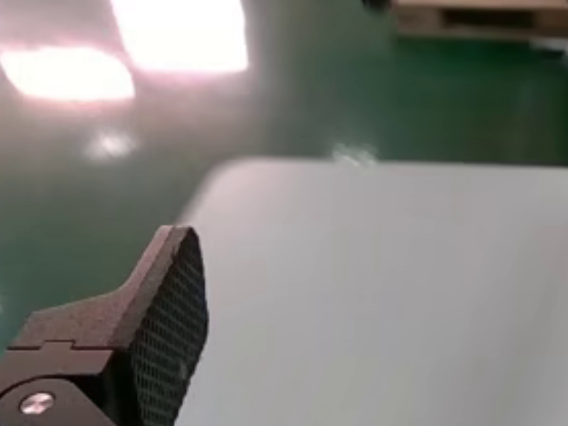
- Please tell me the depth of the spot at pixel [226, 101] as seen from the camera. Tell me briefly.
- Around 8.3 ft.
- Distance, the spot at pixel [226, 101] to the spot at pixel [386, 386]? Tell me briefly.
- roughly 6.2 ft
- Compute the depth of the spot at pixel [33, 48] in camera coordinates. Tell me briefly.
- That's 9.3 ft.
